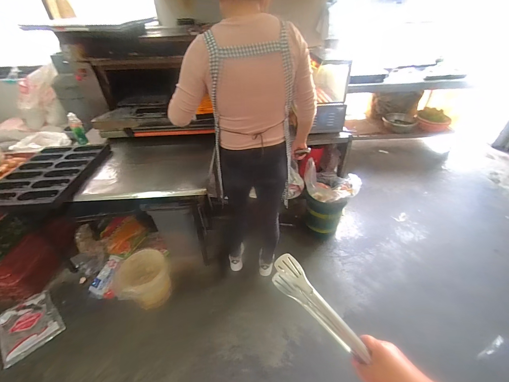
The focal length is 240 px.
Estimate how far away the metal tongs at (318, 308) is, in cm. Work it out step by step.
Opposite edges: (278, 257), (365, 363)
Physical span ≈ 27.8 cm
Span in pixels = √((365 − 278)² + (363 − 257)²) = 137 px
Distance from the camera = focal length × physical span ÷ span in pixels = 240 × 27.8 ÷ 137 = 48.7 cm
